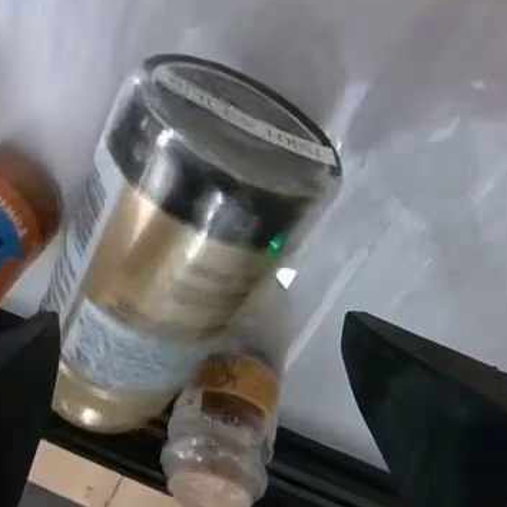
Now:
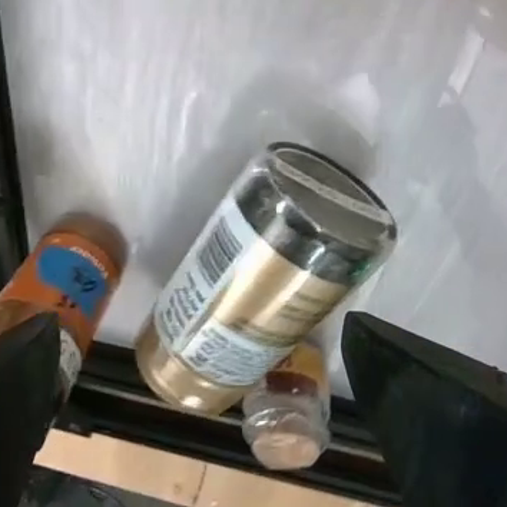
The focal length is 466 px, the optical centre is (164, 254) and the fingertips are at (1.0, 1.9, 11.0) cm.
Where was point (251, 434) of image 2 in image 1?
[170, 466]
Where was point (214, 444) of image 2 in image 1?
[135, 458]
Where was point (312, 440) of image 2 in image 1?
[244, 488]
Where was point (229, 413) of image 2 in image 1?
[154, 425]
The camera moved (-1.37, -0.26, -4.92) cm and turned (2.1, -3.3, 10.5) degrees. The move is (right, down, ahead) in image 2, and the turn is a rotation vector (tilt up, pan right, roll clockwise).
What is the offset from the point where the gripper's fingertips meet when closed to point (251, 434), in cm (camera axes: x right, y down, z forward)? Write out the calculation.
Same point in image 1: (170, 466)
Lens distortion: small
Without the rotation = (170, 466) rotated by (-2.1, 3.3, -10.5) degrees = (238, 481)
Parallax in y = 481 - 434 = 47 px
Pixels from centre = 481 - 254 = 227 px
Depth = (focal length * move down - pixels from centre * move ahead) / parallax = (466 * (-0.26) - 227 * (-4.92)) / 47 = (-121.16 - (-1116.84)) / 47 = 995.68 / 47 = 21.2 cm
Right of the camera = (x - centre x) * depth / focal length = (251 - 164) * 21.2 / 466 = 4.0 cm
Down from the camera = (y - centre y) * depth / focal length = (434 - 254) * 21.2 / 466 = 8.2 cm
From the fingertips = (right, down, depth) - fingertips = (4.0, 8.2, 21.2) - (1.0, 1.9, 11.0) = (3.0, 6.3, 10.2) cm
Between the fingers? no
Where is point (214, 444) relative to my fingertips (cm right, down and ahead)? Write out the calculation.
Same point in image 1: (135, 458)
Lens distortion: small
Without the rotation = (135, 458) rotated by (-2.1, 3.3, -10.5) degrees = (201, 478)
Parallax in y = 478 - 444 = 34 px
Pixels from centre = 478 - 254 = 224 px
Depth = (focal length * move down - pixels from centre * move ahead) / parallax = (466 * (-0.26) - 224 * (-4.92)) / 34 = (-121.16 - (-1102.08)) / 34 = 980.92 / 34 = 28.9 cm
Right of the camera = (x - centre x) * depth / focal length = (214 - 164) * 28.9 / 466 = 3.1 cm
Down from the camera = (y - centre y) * depth / focal length = (444 - 254) * 28.9 / 466 = 11.8 cm
From the fingertips = (right, down, depth) - fingertips = (3.1, 11.8, 28.9) - (1.0, 1.9, 11.0) = (2.1, 9.9, 17.9) cm
Between the fingers? no
